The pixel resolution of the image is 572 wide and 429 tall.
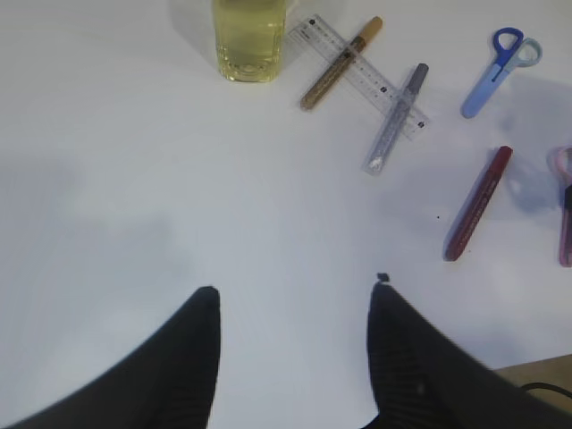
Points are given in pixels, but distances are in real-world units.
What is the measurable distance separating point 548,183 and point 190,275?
35.2 centimetres

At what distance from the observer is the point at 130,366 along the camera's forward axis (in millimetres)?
80

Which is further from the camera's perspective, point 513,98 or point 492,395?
point 513,98

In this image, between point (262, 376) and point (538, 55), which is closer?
point (262, 376)

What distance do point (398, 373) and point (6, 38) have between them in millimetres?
480

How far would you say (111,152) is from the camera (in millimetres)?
403

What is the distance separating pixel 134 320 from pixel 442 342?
326mm

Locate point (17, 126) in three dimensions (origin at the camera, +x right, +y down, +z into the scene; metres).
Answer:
(-0.244, -0.067, 0.402)

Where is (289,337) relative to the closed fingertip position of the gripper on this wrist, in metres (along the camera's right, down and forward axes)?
(0.000, 0.084, 0.252)

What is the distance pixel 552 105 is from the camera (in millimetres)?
458

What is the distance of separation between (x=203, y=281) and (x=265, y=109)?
6.81 inches

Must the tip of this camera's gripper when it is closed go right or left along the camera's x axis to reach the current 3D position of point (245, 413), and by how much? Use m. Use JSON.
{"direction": "left", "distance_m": 0.035}

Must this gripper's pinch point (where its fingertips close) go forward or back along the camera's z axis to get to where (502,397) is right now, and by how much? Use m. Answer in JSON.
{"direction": "back", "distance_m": 0.051}

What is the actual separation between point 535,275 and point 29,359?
0.440m

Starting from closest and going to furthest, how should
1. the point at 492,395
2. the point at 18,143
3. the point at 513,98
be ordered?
the point at 492,395 < the point at 18,143 < the point at 513,98

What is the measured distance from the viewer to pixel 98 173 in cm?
39.6

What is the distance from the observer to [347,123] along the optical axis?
1.413 ft

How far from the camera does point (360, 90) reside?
1.445 ft

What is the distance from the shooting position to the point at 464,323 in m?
0.389

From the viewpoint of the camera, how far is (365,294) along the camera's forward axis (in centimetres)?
38.8

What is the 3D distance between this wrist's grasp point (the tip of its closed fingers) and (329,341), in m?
0.271

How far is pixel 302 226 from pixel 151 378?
12.83 inches

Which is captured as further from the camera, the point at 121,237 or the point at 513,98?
the point at 513,98

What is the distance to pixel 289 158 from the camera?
1.364 feet

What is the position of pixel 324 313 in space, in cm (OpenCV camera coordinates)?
(3.3, 9.8, 38.0)

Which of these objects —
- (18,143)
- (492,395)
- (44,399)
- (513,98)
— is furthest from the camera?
(513,98)

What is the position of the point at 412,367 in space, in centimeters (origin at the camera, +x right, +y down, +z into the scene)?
(2.4, 3.2, 8.4)
